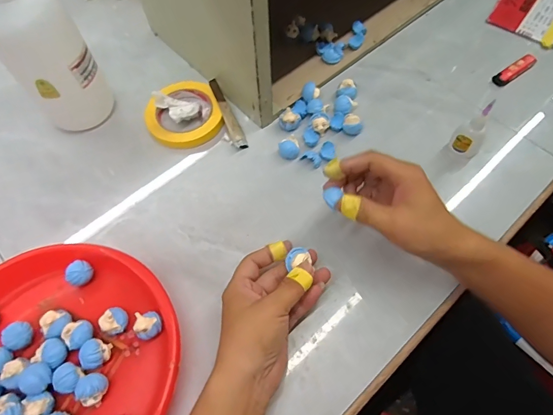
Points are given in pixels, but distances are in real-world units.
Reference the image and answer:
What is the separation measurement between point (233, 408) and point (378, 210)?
0.213 m

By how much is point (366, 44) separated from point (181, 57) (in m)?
0.287

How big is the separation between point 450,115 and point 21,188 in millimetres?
585

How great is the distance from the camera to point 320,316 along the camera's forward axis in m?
0.413

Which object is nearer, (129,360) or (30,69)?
(129,360)

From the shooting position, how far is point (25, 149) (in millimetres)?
521

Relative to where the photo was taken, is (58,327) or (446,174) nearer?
(58,327)

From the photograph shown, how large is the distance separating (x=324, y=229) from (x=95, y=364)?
10.97 inches

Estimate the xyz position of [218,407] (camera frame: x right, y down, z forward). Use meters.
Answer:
(-0.047, 0.159, 0.304)

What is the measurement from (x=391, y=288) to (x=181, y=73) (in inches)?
17.13

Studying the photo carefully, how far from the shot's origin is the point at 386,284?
16.59 inches

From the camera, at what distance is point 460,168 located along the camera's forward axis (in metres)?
0.499

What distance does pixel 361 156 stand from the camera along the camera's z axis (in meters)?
0.367

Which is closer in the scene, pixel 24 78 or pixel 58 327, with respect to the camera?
pixel 58 327

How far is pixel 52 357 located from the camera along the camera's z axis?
37.6cm

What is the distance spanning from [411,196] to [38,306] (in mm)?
410

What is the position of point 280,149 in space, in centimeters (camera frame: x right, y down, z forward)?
(0.5, -7.6, 49.8)

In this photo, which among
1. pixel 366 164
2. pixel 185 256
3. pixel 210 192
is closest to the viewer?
pixel 366 164

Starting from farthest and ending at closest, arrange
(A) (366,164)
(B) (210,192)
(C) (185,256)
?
1. (B) (210,192)
2. (C) (185,256)
3. (A) (366,164)

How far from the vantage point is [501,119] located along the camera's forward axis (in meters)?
0.533

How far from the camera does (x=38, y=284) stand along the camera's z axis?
0.429m

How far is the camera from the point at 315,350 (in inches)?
15.57

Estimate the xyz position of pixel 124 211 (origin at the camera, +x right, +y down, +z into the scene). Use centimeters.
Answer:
(-19.0, 0.5, 47.5)
